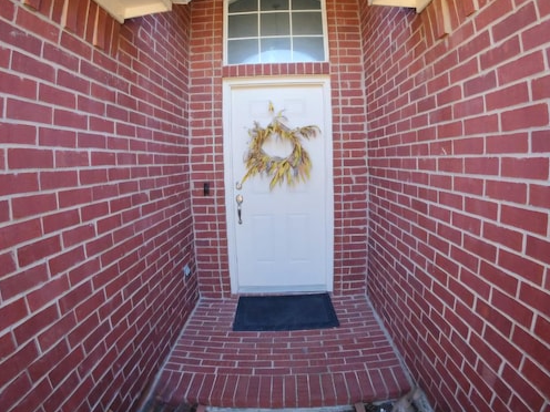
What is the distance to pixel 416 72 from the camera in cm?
185

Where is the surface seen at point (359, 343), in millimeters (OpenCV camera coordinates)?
(686, 1091, 2445)

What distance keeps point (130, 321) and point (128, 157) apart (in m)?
1.01

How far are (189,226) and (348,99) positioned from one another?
6.74 ft

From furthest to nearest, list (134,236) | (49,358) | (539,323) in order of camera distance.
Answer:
(134,236) → (49,358) → (539,323)

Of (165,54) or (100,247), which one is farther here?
(165,54)

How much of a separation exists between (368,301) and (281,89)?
2.31m

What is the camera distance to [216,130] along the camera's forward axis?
2.99 metres

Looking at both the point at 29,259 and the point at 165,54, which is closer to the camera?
the point at 29,259

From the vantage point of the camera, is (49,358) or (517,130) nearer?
(517,130)

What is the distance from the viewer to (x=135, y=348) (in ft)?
6.47

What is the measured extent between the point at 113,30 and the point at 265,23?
1759 mm

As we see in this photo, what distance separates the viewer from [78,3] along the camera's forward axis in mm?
1384

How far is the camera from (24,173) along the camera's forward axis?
3.85 feet

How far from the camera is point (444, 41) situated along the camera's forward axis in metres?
1.52

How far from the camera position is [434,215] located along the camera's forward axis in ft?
5.70

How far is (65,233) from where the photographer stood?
1.39 meters

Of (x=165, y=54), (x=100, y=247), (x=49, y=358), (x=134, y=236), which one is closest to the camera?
(x=49, y=358)

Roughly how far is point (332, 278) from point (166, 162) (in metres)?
2.00

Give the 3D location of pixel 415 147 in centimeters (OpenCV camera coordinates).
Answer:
(95, -40, 193)

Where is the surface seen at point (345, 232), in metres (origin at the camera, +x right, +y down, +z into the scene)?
(0.74, 0.26, 3.08)

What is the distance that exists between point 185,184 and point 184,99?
0.84m

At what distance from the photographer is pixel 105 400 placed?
5.42ft
